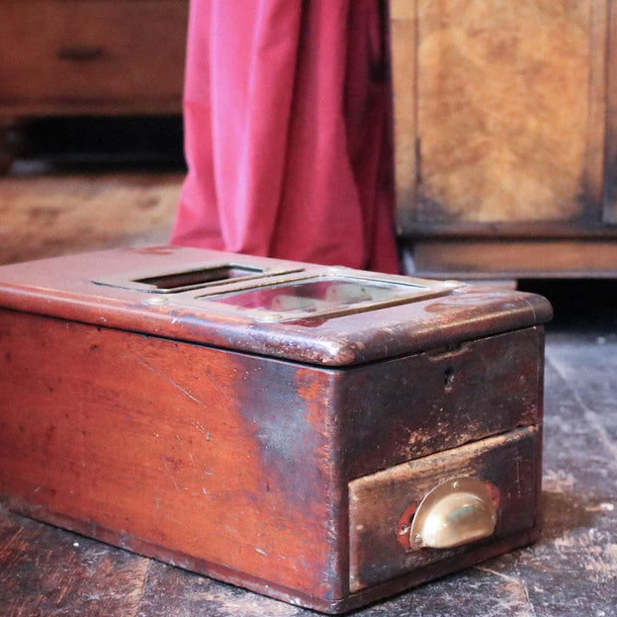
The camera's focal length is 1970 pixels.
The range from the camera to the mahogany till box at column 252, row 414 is 146.4 centimeters.
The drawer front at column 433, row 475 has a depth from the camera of 149.5 centimeters.
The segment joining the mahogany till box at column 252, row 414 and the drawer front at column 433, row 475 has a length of 14.7 centimeters.
